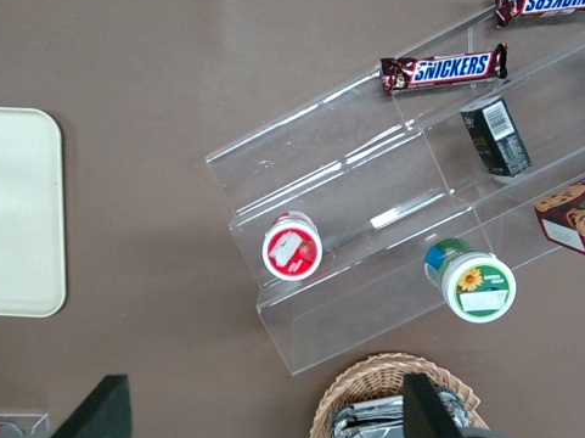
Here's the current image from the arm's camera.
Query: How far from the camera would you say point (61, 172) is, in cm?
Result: 58.2 cm
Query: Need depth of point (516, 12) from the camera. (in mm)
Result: 504 mm
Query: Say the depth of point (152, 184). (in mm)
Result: 581 mm
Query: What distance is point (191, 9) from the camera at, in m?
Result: 0.545 m
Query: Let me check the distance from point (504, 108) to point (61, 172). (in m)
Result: 0.491 m
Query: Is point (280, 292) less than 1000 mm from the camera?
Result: yes
